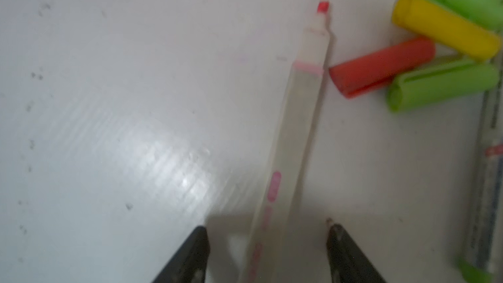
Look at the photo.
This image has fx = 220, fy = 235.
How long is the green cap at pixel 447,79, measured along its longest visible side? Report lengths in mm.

44

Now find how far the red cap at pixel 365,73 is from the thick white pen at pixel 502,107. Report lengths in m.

0.059

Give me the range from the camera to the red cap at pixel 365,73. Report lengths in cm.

9.2

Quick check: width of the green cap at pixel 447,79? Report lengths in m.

0.016

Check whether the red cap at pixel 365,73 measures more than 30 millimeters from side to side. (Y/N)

N

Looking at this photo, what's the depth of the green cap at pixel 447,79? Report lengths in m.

0.091

